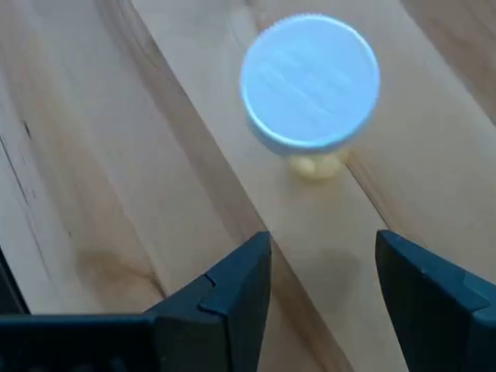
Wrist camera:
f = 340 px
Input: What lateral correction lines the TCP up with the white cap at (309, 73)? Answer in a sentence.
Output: My estimate is 8 millimetres to the left.
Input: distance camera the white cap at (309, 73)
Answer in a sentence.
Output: Its depth is about 65 millimetres.
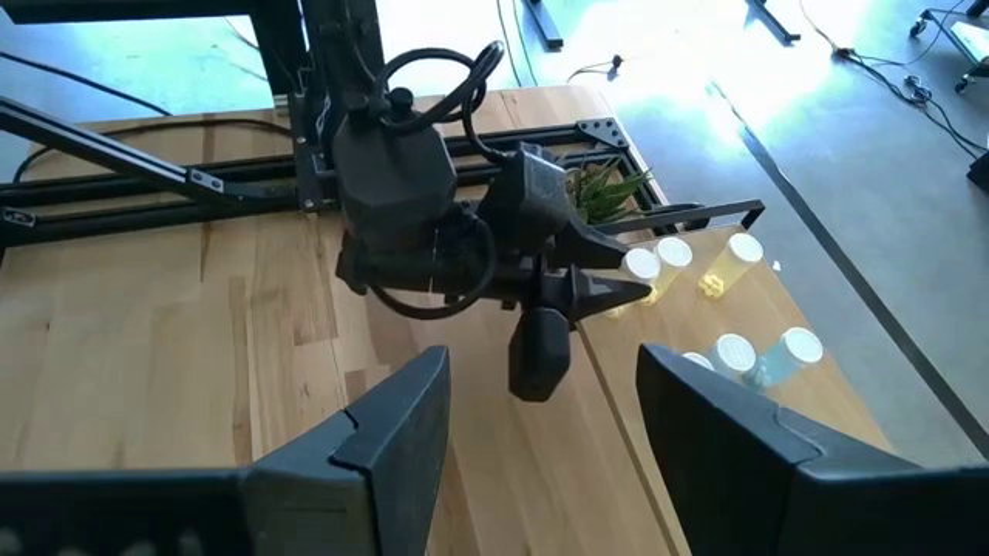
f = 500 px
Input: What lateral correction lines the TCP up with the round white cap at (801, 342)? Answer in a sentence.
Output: My estimate is 190 millimetres to the right.
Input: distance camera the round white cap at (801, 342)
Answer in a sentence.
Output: Its depth is about 339 millimetres.
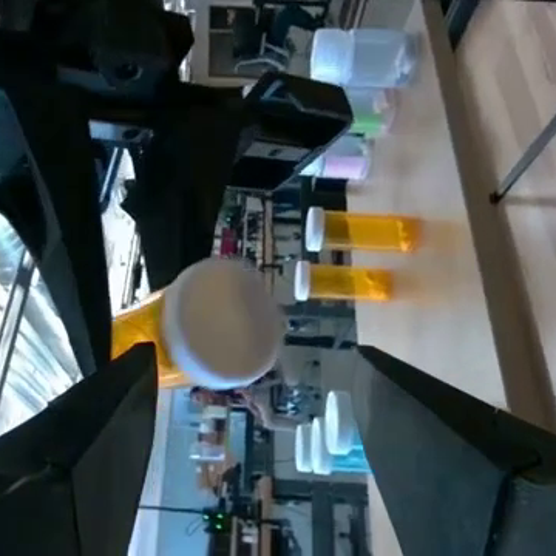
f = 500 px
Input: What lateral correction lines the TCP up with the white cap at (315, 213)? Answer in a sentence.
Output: My estimate is 47 millimetres to the right.
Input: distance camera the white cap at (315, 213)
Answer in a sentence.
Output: Its depth is about 296 millimetres.
